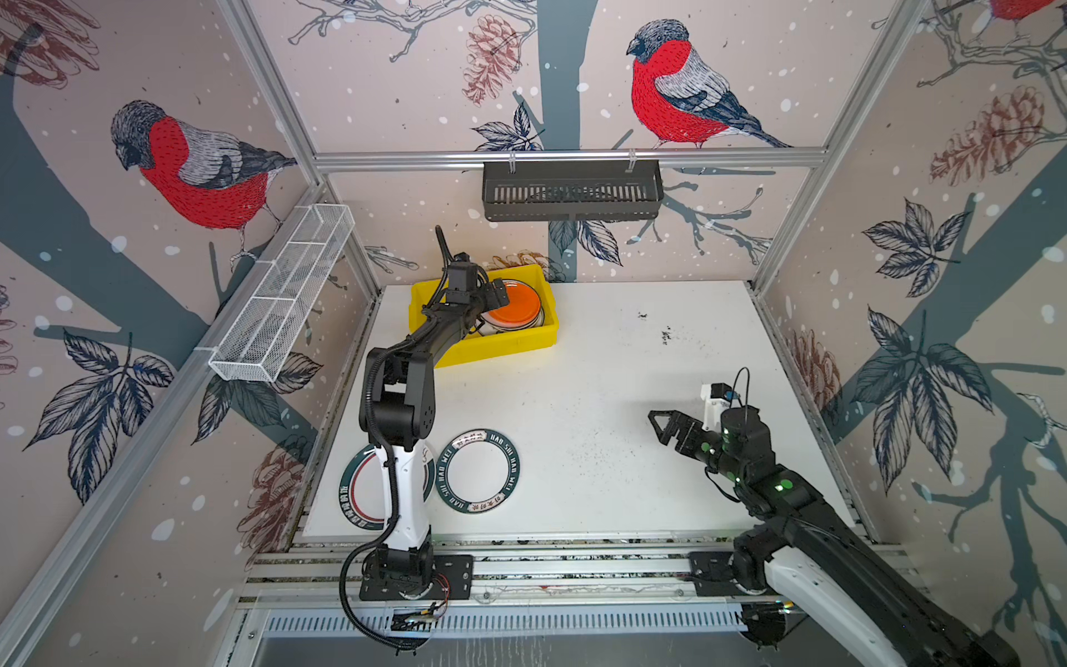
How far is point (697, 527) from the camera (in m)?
0.805
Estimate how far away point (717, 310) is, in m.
1.199
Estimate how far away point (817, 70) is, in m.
0.848
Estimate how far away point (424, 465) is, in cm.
87.5
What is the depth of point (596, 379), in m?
1.042
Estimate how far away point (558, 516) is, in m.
0.818
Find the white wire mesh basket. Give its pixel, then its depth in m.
(262, 332), 0.733 m
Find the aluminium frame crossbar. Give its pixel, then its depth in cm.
(508, 157), 94.0 cm
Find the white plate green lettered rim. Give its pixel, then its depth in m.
(477, 471), 0.870 m
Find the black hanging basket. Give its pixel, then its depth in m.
(512, 193), 0.969 m
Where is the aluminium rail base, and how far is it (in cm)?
(521, 586), 73.5 cm
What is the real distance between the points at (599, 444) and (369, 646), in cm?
55.3
